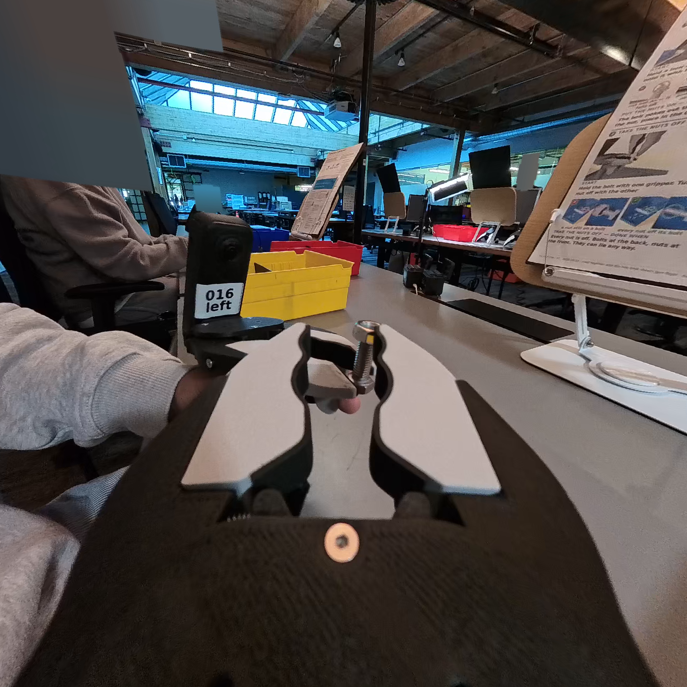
For this image, determine the depth of the bolt at (x=361, y=359). Approx. 158 mm
Is the distance from the camera to point (x=24, y=610) smaller than the distance from the camera to the yellow bin at (x=297, y=286)? Yes or no? Yes
Depth of the seated person at (x=93, y=230) from the viewer? Approx. 756 mm
From where the camera sits, does point (x=146, y=68) lie nearer than the white document stand at (x=594, y=371)? Yes or no? No
